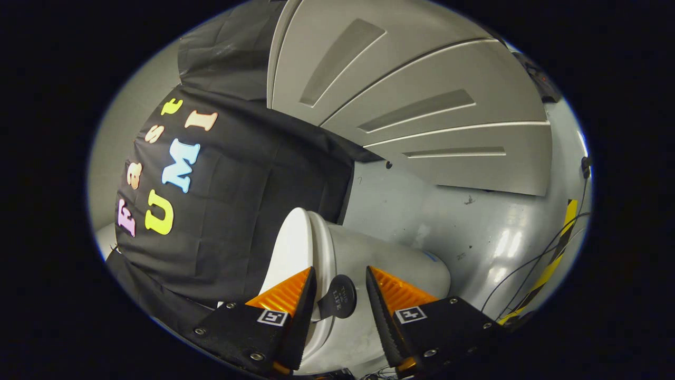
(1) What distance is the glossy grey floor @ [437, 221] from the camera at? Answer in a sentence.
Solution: From the lens, the glossy grey floor @ [437, 221] is about 50.2 cm away.
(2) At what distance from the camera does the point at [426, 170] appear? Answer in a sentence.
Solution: From the lens, the point at [426, 170] is about 37.4 cm away.
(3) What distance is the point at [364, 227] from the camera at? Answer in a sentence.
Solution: Looking through the camera, the point at [364, 227] is about 84.5 cm away.
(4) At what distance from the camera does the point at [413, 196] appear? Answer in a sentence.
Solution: The depth at the point at [413, 196] is 62.9 cm.
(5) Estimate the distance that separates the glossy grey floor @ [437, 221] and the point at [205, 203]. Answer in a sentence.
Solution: The estimated distance from the point at [205, 203] to the glossy grey floor @ [437, 221] is 126.3 cm.
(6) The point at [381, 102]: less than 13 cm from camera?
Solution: Nope
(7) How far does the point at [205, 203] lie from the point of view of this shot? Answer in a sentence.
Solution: The point at [205, 203] is at a depth of 87.6 cm.
